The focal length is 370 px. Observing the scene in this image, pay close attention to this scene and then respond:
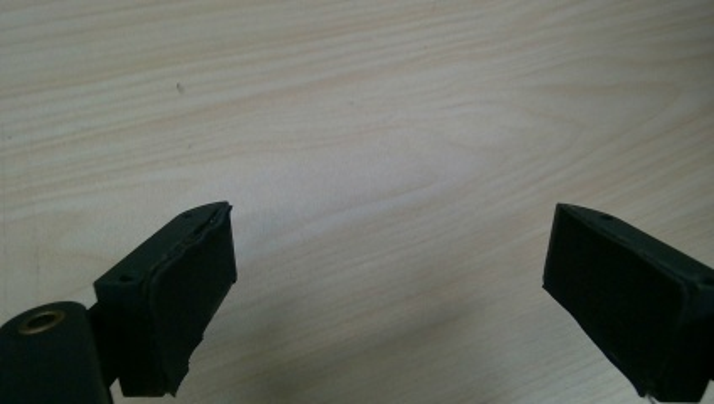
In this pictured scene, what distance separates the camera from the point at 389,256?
0.413ft

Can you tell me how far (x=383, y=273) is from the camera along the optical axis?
0.404 ft

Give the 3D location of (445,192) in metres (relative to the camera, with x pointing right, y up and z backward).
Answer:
(0.034, 0.003, -0.137)

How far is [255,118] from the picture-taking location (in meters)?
0.146

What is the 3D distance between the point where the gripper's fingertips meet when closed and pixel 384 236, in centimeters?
1.7

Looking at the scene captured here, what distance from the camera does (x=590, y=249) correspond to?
80 millimetres

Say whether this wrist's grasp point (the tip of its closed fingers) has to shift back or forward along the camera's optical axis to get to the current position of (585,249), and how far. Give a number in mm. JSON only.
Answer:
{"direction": "back", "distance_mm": 31}

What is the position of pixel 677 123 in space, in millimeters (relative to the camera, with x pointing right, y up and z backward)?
(140, 34, -157)

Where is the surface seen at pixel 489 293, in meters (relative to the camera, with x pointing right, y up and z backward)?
(0.045, -0.031, -0.123)

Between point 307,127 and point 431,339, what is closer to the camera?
point 431,339

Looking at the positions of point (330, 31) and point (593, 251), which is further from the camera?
point (330, 31)

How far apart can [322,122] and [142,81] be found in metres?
0.077

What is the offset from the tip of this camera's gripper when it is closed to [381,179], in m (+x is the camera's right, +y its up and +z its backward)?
(-0.001, 0.015, -0.025)

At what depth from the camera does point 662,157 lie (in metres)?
0.149

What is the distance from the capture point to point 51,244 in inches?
4.75

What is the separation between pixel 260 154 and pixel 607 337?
119mm

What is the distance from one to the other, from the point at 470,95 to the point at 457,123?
17 mm

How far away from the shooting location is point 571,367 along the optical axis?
0.375 feet

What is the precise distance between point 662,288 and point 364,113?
113 millimetres

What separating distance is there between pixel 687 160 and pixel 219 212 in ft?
0.596

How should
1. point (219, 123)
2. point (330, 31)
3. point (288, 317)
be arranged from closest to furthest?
1. point (288, 317)
2. point (219, 123)
3. point (330, 31)

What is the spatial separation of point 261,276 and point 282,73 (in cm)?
8.7

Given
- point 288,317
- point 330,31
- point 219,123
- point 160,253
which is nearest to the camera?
point 160,253

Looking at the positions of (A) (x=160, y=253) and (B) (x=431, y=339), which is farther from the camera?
(B) (x=431, y=339)

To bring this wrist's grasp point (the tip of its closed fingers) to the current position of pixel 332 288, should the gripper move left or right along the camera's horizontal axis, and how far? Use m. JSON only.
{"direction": "left", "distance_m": 0.018}

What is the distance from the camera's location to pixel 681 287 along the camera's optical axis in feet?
0.198

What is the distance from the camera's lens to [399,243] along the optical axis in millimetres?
128
